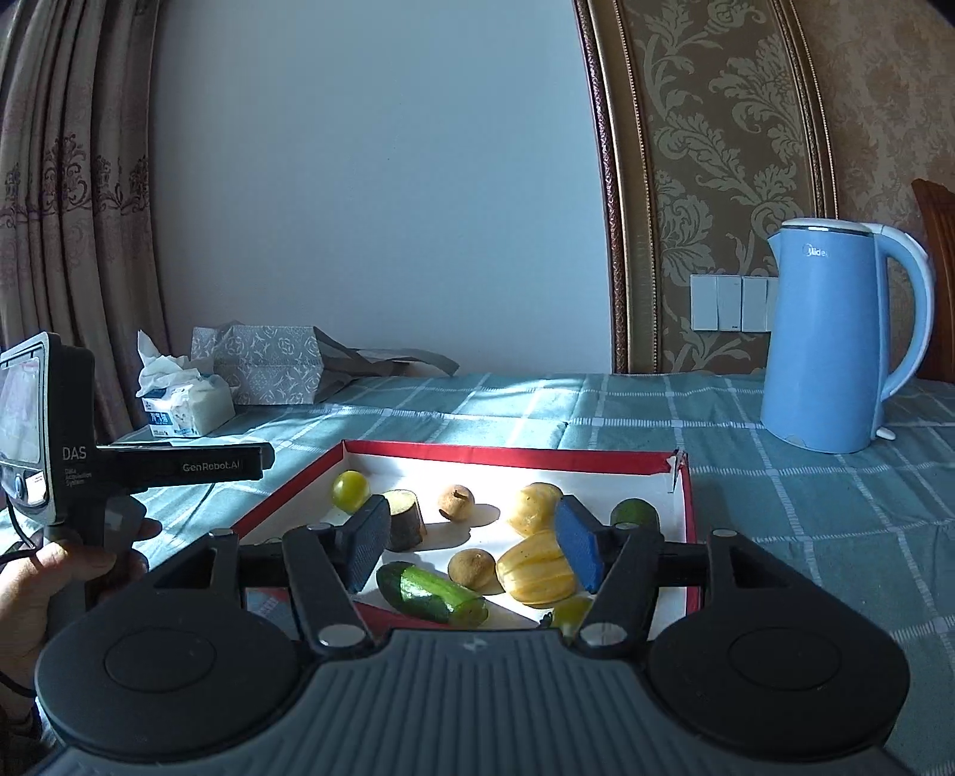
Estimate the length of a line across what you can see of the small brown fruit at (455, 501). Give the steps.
Physical size ≈ 2.8 cm
Endpoints: (450, 520), (461, 485)
Apparent size = √((461 − 450)² + (520 − 485)²) = 37 px
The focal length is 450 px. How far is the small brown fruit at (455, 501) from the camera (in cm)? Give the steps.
Depth = focal length × physical size / apparent size = 450 × 2.8 / 37 = 34.1 cm
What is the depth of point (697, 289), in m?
0.618
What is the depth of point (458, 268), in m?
0.801
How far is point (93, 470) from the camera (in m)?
0.157
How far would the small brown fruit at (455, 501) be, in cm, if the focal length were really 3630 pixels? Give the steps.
Depth = focal length × physical size / apparent size = 3630 × 2.8 / 37 = 274.7 cm
